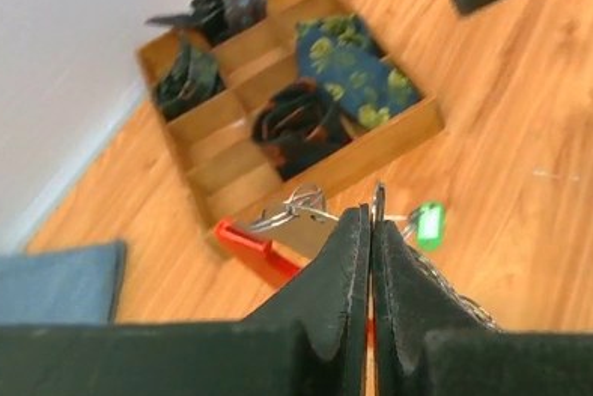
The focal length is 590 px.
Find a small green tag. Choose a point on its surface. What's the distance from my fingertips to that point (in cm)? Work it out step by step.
Where the fingertips would meet: pixel (370, 227), depth ~ 14.9 cm
Small green tag: pixel (432, 210), depth ~ 54.9 cm
Ahead = object depth - fingertip depth = 54.9 - 14.9 = 40.0 cm
Right of the fingertips ~ 5.6 cm
Down from the fingertips ~ 3.3 cm
Distance = sqrt(ahead**2 + right**2 + down**2) = sqrt(40.0**2 + 5.6**2 + 3.3**2) = 40.5 cm
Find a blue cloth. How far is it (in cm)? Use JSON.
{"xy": [71, 285], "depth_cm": 58.6}
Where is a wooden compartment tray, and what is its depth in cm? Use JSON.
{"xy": [229, 175], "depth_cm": 63.1}
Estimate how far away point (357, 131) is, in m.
0.619
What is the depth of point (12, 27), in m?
0.644
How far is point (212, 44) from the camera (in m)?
0.736
